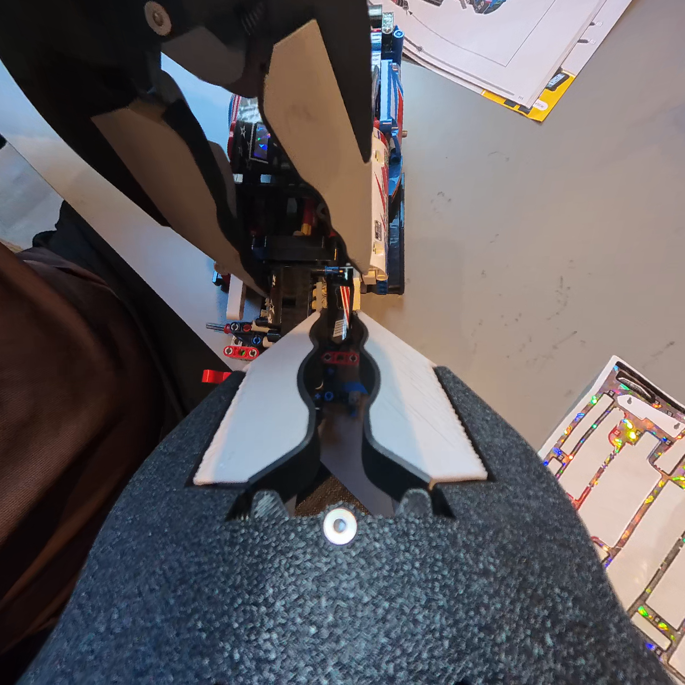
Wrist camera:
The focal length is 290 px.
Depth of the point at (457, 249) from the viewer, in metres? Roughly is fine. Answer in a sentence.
In camera coordinates, the point at (457, 249) has a depth of 0.22 m.
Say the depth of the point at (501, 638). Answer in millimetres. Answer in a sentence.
Seen from the camera, the point at (501, 638) lies at a depth of 40 mm.
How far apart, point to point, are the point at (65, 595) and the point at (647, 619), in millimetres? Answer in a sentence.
Measured in 3D, the distance from the point at (65, 595) to the point at (647, 619) is 433 mm.
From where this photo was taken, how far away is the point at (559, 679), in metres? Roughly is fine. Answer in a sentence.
The point at (559, 679) lies at roughly 0.04 m from the camera.
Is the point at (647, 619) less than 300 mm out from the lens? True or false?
True
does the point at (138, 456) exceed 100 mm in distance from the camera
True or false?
True
